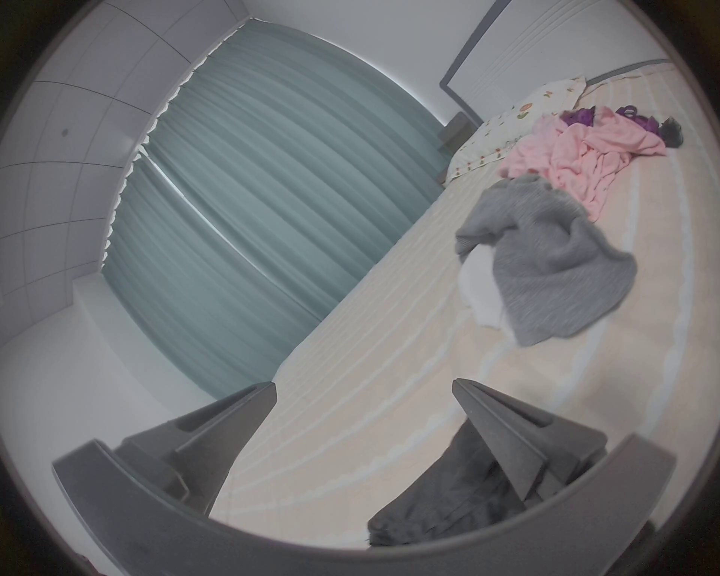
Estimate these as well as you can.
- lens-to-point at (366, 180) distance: 4 feet
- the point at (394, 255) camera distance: 3 feet
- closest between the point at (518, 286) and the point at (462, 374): the point at (518, 286)
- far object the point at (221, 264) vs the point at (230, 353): the point at (230, 353)
